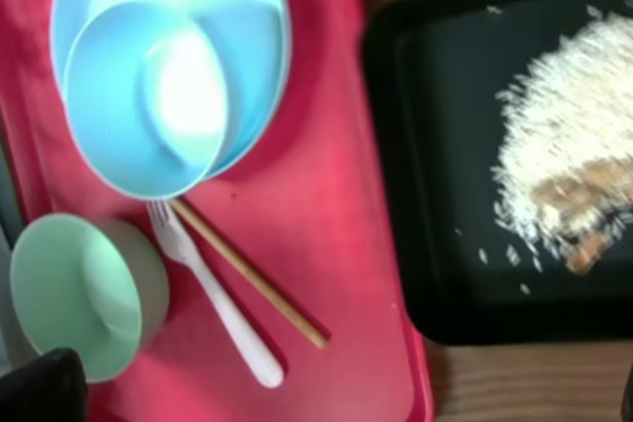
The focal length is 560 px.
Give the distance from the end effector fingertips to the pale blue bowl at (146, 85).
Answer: 34.0 centimeters
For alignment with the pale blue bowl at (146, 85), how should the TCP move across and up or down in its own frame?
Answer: left: 14.6 centimeters and down: 3.5 centimeters
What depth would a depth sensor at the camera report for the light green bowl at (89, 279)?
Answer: 43.6 centimeters
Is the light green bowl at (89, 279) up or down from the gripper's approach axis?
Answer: down
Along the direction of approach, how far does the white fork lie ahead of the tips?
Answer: 26.8 centimeters
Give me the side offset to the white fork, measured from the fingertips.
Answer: left: 12.9 centimeters
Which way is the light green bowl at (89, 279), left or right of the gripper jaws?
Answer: left
